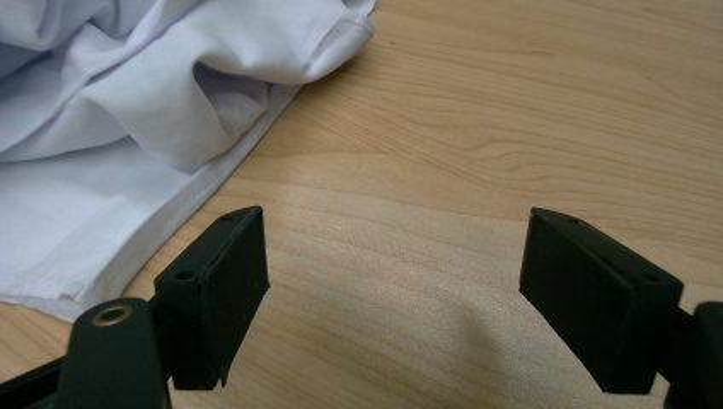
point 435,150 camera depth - 15.6 centimetres
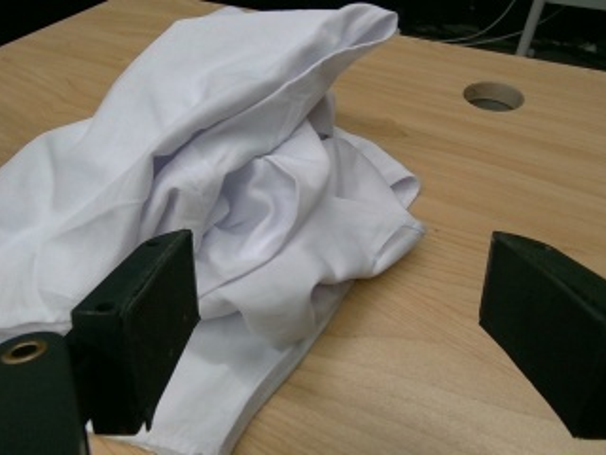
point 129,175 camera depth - 18.7 centimetres
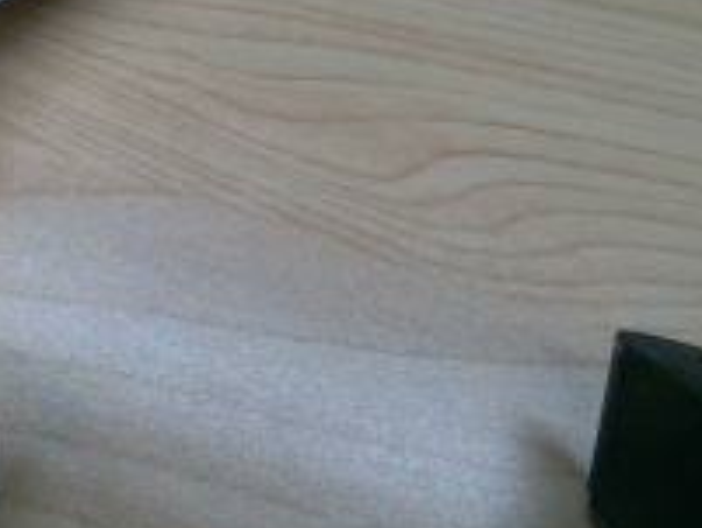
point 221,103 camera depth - 13.4 centimetres
